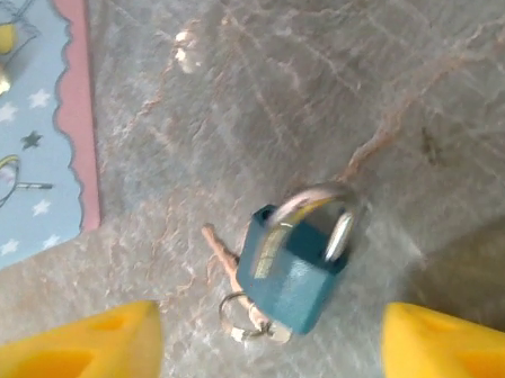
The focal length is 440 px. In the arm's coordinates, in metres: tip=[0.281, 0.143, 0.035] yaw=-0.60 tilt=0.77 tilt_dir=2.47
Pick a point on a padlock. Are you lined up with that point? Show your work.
Padlock: pixel (297, 268)
Going straight down, the gripper lands at: (311, 294)
Offset right in the picture ~ -0.004 m
Offset up in the picture ~ 0.006 m
Picture right, in the arm's axes = (cos(yaw), sin(yaw)) = (cos(-0.60), sin(-0.60)) = (0.825, -0.565)
Picture up, in the arm's axes = (-sin(yaw), cos(yaw)) = (0.565, 0.825)
Move = offset right * picture right + offset up * picture up = -0.004 * (0.825, -0.565) + 0.006 * (0.565, 0.825) = (0.000, 0.007) m
Goal = tip + move = (0.281, 0.143) + (0.000, 0.007) = (0.281, 0.150) m
Distance to move = sqrt(0.000**2 + 0.007**2) = 0.007 m
Lined up (within 0.02 m)? 0.007 < 0.02, so yes
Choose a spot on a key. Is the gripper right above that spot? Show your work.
Key: pixel (213, 242)
Going straight down, the gripper lands at: (311, 294)
Offset right in the picture ~ -0.045 m
Offset up in the picture ~ -0.010 m (measured parallel to the ground, though from here the point appears above the landing spot)
Picture right, in the arm's axes = (cos(yaw), sin(yaw)) = (cos(-0.60), sin(-0.60)) = (0.825, -0.565)
Picture up, in the arm's axes = (-sin(yaw), cos(yaw)) = (0.565, 0.825)
Move = offset right * picture right + offset up * picture up = -0.045 * (0.825, -0.565) + (-0.010) * (0.565, 0.825) = (-0.043, 0.017) m
Goal = tip + move = (0.281, 0.143) + (-0.043, 0.017) = (0.238, 0.160) m
Distance to move = sqrt((-0.043)**2 + 0.017**2) = 0.046 m
Lined up (within 0.02 m)? 0.046 >= 0.02, so no
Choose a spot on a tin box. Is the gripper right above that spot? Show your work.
Tin box: pixel (20, 144)
Going straight down, the gripper lands at: (311, 294)
Offset right in the picture ~ -0.109 m
Offset up in the picture ~ 0.015 m
Picture right, in the arm's axes = (cos(yaw), sin(yaw)) = (cos(-0.60), sin(-0.60)) = (0.825, -0.565)
Picture up, in the arm's axes = (-sin(yaw), cos(yaw)) = (0.565, 0.825)
Move = offset right * picture right + offset up * picture up = -0.109 * (0.825, -0.565) + 0.015 * (0.565, 0.825) = (-0.081, 0.074) m
Goal = tip + move = (0.281, 0.143) + (-0.081, 0.074) = (0.200, 0.217) m
Distance to move = sqrt((-0.081)**2 + 0.074**2) = 0.110 m
Lined up (within 0.02 m)? 0.110 >= 0.02, so no
